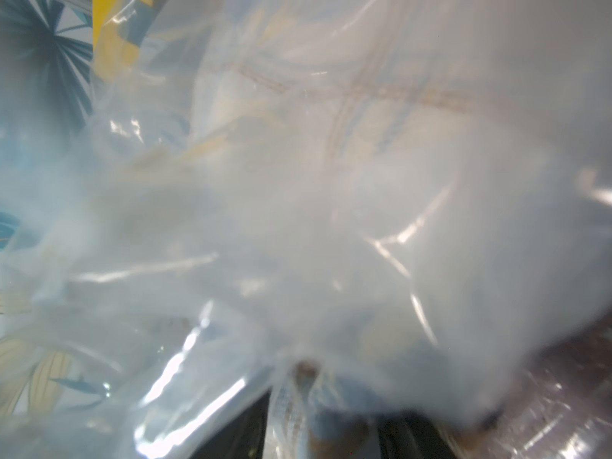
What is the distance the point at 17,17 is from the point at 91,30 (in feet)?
0.34

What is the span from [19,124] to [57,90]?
0.09 meters

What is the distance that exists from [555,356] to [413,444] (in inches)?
3.81

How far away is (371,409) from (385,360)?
0.085 feet

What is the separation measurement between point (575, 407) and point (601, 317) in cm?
3.7

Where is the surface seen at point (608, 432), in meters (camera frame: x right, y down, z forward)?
(0.118, 0.073, 0.094)

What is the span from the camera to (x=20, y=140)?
0.50m

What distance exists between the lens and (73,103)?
0.54 meters

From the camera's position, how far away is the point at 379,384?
0.09 m

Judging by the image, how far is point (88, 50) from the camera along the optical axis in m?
0.55

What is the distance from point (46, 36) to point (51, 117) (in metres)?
0.14

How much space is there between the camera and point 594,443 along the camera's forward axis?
3.82 inches

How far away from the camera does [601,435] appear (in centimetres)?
9.6

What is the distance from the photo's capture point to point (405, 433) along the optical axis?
64 millimetres

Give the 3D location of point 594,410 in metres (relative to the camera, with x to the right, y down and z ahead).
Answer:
(0.116, 0.067, 0.097)

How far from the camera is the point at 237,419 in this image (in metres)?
0.07

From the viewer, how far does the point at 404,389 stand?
10.3cm

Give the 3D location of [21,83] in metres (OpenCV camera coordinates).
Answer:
(-0.515, -0.247, 0.494)
